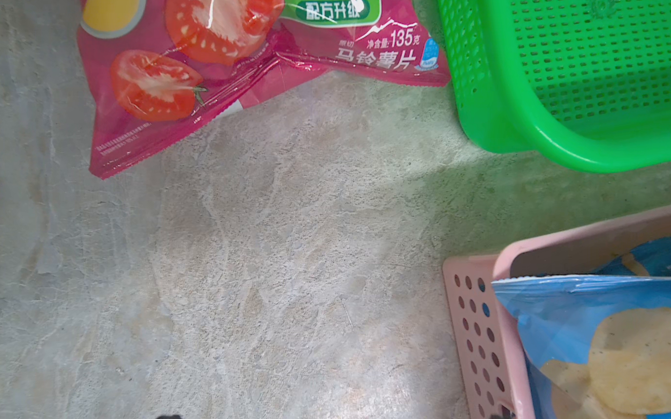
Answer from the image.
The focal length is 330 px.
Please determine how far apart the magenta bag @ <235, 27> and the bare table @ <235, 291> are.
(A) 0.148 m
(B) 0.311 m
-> A
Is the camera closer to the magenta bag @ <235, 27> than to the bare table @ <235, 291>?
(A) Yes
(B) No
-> A
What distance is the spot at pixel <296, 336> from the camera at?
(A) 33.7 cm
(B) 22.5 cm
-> B
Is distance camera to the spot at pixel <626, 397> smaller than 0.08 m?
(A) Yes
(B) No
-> B
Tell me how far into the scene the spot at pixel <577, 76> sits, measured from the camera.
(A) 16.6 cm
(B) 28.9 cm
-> B
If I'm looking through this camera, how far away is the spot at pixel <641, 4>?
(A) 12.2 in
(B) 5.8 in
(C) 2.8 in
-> A
